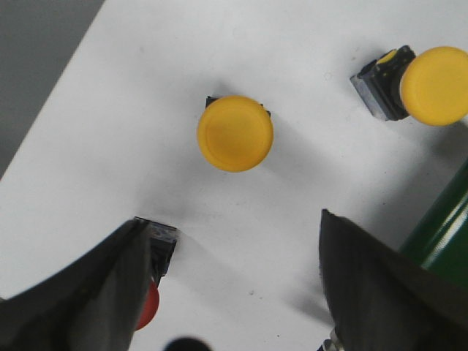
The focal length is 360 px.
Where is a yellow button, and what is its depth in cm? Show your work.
Position in the image: (235, 134)
Opposite edges: (197, 133), (273, 133)
Size in the image = 273 - 197 = 76 px
True size ≈ 3.7 cm
Distance from the camera = focal length × true size / size in the image = 360 × 3.7 / 76 = 17.5 cm
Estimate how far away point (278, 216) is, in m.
0.266
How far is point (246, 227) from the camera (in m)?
0.267
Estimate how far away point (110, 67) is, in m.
0.240
